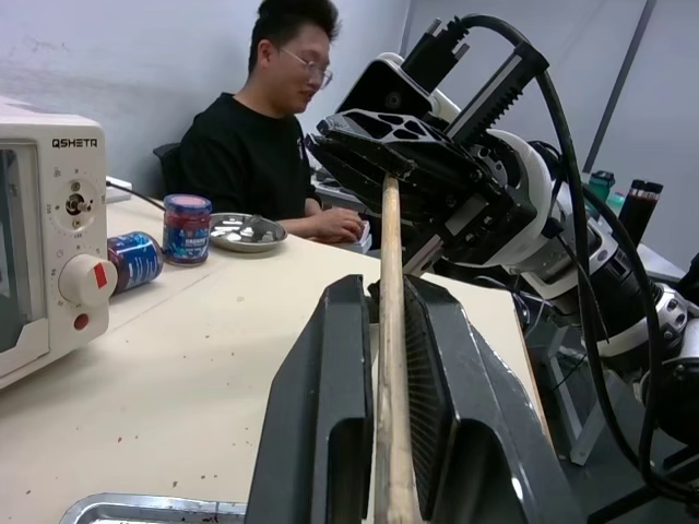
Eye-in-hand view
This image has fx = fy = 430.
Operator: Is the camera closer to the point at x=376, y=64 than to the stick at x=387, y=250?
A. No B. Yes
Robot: A
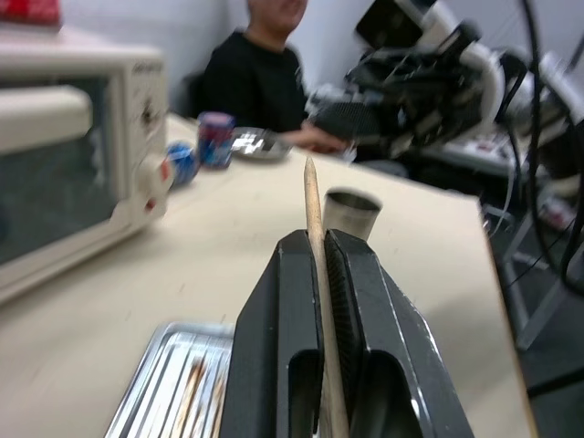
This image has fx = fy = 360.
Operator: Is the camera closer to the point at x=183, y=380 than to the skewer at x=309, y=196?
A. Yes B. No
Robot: B
